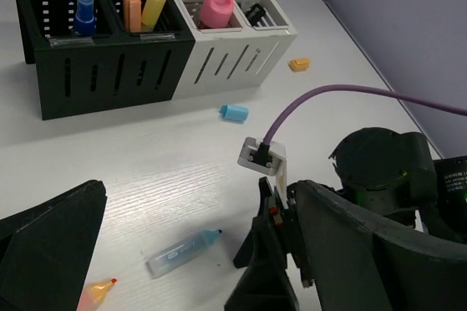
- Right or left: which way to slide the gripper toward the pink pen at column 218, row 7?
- right
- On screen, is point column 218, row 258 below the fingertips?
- yes
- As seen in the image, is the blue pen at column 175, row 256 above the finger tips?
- no
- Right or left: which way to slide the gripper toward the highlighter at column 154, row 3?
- left
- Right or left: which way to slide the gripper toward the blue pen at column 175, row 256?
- left
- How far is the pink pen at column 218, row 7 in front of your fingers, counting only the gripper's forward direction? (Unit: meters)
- approximately 0.341 m
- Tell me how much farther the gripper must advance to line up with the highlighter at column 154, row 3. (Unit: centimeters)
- approximately 33.4 cm
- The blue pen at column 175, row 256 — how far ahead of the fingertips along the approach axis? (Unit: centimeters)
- approximately 6.5 cm
